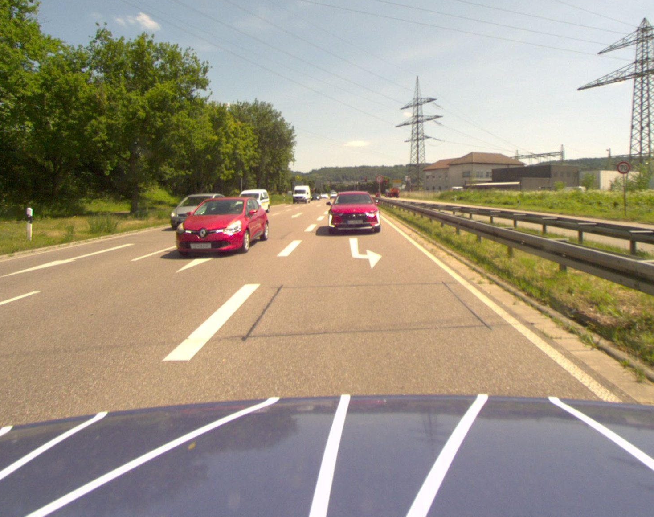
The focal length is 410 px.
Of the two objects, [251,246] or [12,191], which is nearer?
[251,246]

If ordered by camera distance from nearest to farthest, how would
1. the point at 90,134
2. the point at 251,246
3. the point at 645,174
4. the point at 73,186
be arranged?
the point at 251,246
the point at 90,134
the point at 645,174
the point at 73,186

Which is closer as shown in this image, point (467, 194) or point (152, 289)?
point (152, 289)

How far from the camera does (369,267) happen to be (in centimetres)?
882

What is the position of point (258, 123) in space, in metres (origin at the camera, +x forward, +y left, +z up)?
(48.30, 8.39, 16.63)

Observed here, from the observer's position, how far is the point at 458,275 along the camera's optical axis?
7.64 metres

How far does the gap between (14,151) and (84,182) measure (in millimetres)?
10184

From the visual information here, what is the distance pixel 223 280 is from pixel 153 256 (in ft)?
14.0

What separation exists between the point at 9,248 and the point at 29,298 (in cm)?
657

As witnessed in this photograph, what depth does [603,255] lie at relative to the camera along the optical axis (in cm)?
899

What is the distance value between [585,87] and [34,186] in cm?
6808

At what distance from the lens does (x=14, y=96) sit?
19.2 m

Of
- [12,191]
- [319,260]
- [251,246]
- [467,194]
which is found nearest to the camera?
[319,260]

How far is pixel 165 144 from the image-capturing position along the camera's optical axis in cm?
2201

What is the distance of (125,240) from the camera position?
15565 millimetres

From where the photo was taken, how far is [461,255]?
908 centimetres

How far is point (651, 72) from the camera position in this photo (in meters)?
46.8

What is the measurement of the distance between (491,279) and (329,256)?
4.53m

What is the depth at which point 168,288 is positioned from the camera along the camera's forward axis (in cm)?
770

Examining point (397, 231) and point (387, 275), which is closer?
point (387, 275)

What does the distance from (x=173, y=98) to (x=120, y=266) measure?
13983 millimetres

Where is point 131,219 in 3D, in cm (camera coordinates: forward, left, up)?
(2227, 1048, 223)

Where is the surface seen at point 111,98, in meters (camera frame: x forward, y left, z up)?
(19.18, 10.44, 7.78)
